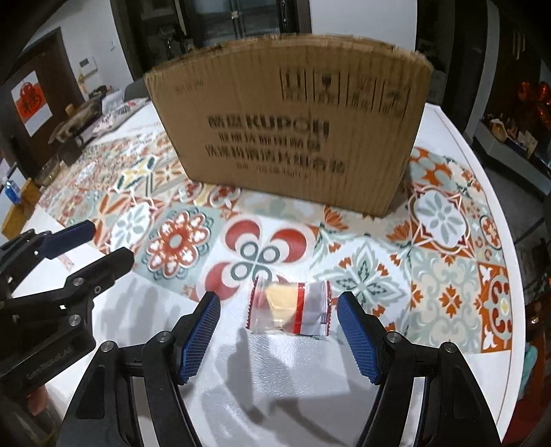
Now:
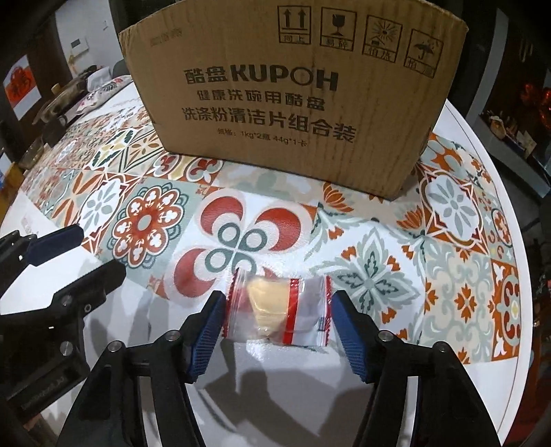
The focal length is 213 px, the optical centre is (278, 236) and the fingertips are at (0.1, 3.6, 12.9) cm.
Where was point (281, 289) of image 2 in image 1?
[290, 291]
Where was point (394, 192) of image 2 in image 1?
[383, 210]
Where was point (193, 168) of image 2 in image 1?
[215, 195]
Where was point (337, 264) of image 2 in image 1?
[336, 272]
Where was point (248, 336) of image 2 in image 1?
[266, 328]
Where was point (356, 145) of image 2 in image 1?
[347, 175]
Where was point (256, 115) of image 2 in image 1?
[267, 154]
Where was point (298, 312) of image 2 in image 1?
[305, 308]
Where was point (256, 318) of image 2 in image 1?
[272, 313]
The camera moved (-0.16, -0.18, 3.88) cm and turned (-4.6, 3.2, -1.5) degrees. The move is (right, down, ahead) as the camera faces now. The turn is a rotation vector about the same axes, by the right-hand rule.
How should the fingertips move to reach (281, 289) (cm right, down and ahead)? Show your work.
Same point in image 1: (290, 291)
Lens distortion: small
With the camera's turn undone = (290, 291) rotated by (4.6, -3.2, 1.5) degrees = (277, 273)
Parallax in y = 273 - 289 = -16 px
Pixels from centre = 273 - 236 = 37 px
Depth = (focal length * move down - pixels from centre * move ahead) / parallax = (213 * (-0.18) - 37 * 3.88) / (-16) = (-38.34 - 143.56) / (-16) = -181.9 / (-16) = 11.4 cm
Right of the camera = (x - centre x) * depth / focal length = (281 - 278) * 11.4 / 213 = 0.2 cm
Down from the camera = (y - centre y) * depth / focal length = (289 - 236) * 11.4 / 213 = 2.8 cm
From the fingertips = (right, down, depth) - fingertips = (0.2, 2.8, 11.4) - (0.1, 3.6, 12.9) = (0.1, -0.8, -1.5) cm
Between the fingers? maybe
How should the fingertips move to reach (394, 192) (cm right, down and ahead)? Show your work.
Same point in image 1: (383, 210)
Lens distortion: too large to triangulate
Depth ~ 14.7 cm
Right of the camera ~ 9.1 cm
Down from the camera ~ -3.5 cm
From the fingertips = (right, down, depth) - fingertips = (9.1, -3.5, 14.7) - (0.1, 3.6, 12.9) = (9.0, -7.1, 1.8) cm
Between the fingers? no
